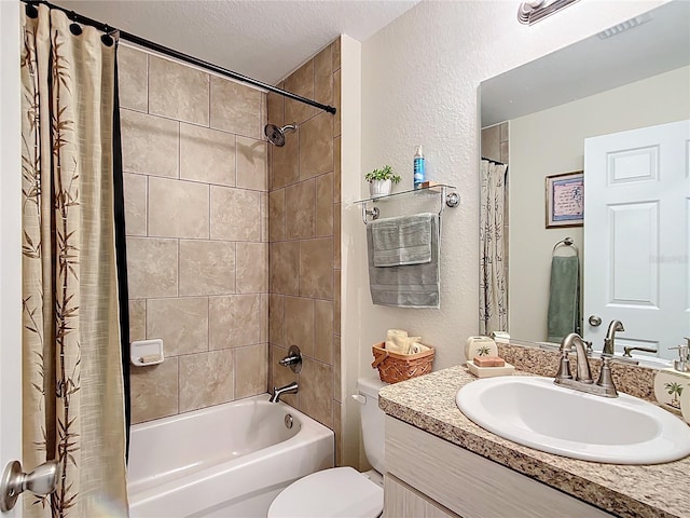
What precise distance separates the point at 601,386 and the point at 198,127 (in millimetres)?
2188

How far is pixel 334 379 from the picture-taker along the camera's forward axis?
1.90m

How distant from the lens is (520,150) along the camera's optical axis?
132 centimetres

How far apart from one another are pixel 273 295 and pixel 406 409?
158cm

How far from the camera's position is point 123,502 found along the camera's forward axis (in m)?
1.31

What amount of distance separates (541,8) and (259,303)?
1.99 m

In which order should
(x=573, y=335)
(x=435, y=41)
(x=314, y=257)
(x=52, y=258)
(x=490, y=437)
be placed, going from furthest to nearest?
(x=314, y=257) > (x=435, y=41) > (x=52, y=258) > (x=573, y=335) > (x=490, y=437)

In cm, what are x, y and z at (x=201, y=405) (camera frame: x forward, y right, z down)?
(217, -83, 84)

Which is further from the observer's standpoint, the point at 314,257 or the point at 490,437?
the point at 314,257

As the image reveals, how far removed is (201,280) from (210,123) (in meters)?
0.91

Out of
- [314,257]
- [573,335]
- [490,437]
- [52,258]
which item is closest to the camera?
[490,437]

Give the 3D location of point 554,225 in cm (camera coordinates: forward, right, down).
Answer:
(122, 67, -11)

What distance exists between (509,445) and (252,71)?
229cm

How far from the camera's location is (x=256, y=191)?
2.39 meters

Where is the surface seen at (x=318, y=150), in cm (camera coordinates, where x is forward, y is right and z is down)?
(202, -14, -58)

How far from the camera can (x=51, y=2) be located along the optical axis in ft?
5.38

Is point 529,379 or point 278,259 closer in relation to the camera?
point 529,379

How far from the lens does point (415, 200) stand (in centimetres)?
164

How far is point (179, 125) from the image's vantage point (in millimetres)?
2094

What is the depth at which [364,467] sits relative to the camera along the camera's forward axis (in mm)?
1861

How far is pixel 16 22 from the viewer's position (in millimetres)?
713

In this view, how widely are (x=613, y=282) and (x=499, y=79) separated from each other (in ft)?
2.58
